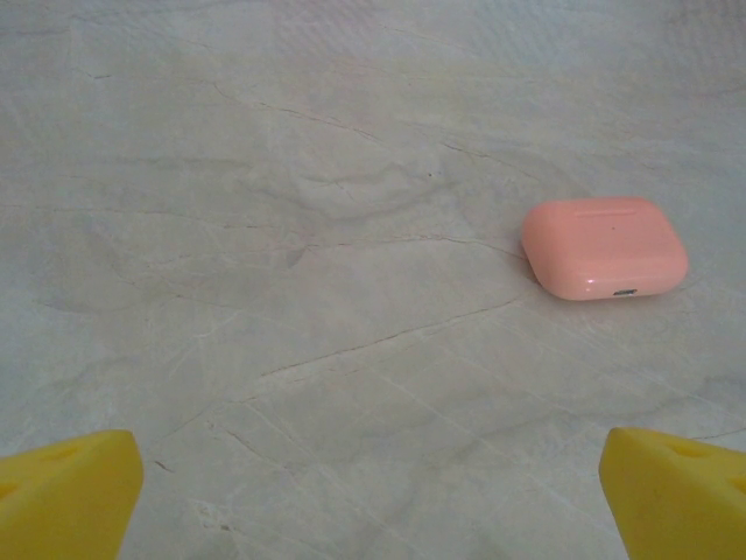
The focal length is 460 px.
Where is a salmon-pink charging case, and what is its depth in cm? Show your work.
Pixel: (591, 247)
Endpoints: (526, 253), (681, 242)
Apparent size = sqrt((681 - 526)**2 + (253 - 242)**2) = 155 px
Actual size ~ 5.8 cm
Depth = focal length * actual size / apparent size = 460 * 5.8 / 155 = 17.2 cm
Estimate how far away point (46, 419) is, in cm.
14.5
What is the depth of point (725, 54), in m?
0.304
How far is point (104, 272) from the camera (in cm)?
17.9
